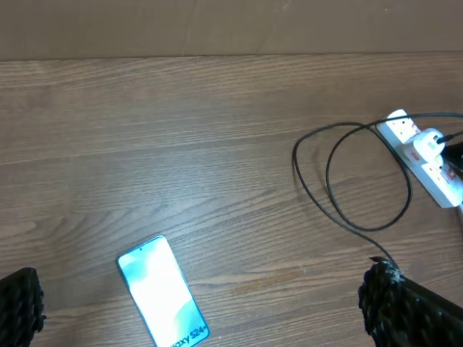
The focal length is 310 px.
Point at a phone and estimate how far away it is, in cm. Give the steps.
Position in the image: (151, 274)
Opposite edges: (138, 309), (187, 285)
Span in pixels = √((187 − 138)² + (309 − 285)²) = 55 px
Actual span ≈ 7.6 cm
Distance = focal length × actual span / span in pixels = 310 × 7.6 / 55 = 42.8 cm
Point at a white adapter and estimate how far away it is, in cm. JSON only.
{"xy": [416, 146], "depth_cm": 55.4}
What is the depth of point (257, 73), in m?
0.580
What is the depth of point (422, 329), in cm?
7.1
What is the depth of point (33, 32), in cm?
44.2
